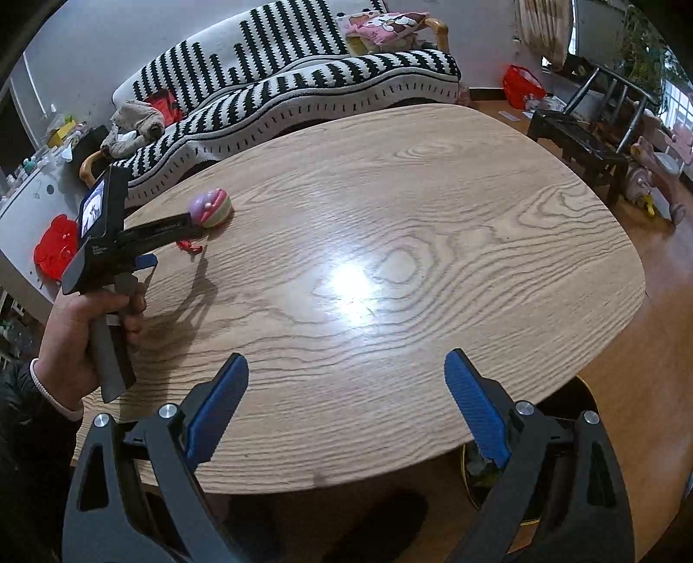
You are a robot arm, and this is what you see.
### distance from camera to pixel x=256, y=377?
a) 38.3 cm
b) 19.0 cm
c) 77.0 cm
b

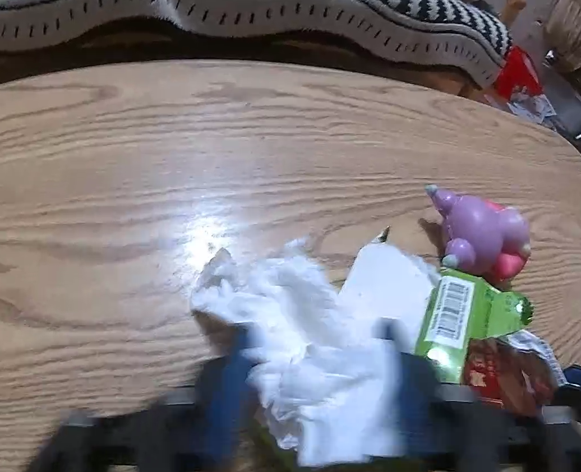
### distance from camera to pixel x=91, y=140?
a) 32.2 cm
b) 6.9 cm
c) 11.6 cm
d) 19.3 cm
d

